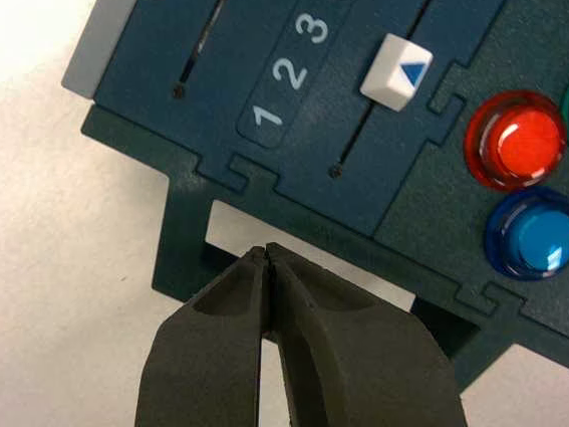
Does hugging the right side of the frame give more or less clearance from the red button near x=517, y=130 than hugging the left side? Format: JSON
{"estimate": "less"}
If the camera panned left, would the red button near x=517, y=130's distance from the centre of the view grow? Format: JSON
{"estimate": "yes"}
